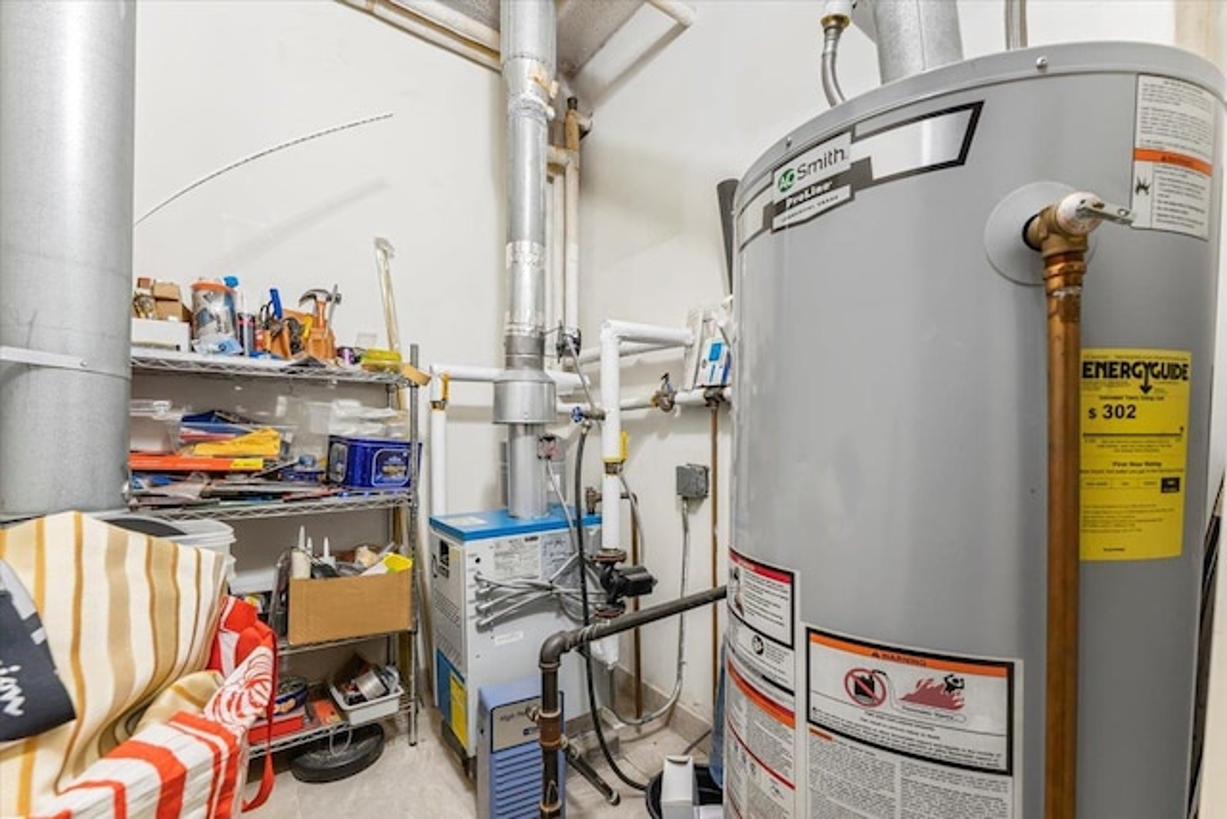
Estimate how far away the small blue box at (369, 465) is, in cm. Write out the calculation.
Opposite edges: (327, 461), (411, 465)
Actual size ≈ 28.1 cm
Size in the image = √((411 − 327)² + (465 − 461)²) = 84 px
Focal length ≈ 520 px
Depth = focal length × actual size ÷ size in the image = 520 × 28.1 ÷ 84 = 174.0 cm
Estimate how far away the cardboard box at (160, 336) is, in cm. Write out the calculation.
Opposite edges: (131, 330), (190, 337)
Actual size ≈ 16.5 cm
Size in the image = √((190 − 131)² + (337 − 330)²) = 59 px
Depth = focal length × actual size ÷ size in the image = 520 × 16.5 ÷ 59 = 145.4 cm
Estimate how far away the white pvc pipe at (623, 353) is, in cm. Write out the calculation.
Opposite edges: (581, 364), (678, 346)
Actual size ≈ 38.9 cm
Size in the image = √((678 − 581)² + (364 − 346)²) = 99 px
Depth = focal length × actual size ÷ size in the image = 520 × 38.9 ÷ 99 = 204.3 cm
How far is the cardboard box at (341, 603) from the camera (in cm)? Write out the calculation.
Opposite edges: (287, 613), (413, 603)
Actual size ≈ 38.5 cm
Size in the image = √((413 − 287)² + (613 − 603)²) = 126 px
Depth = focal length × actual size ÷ size in the image = 520 × 38.5 ÷ 126 = 158.9 cm
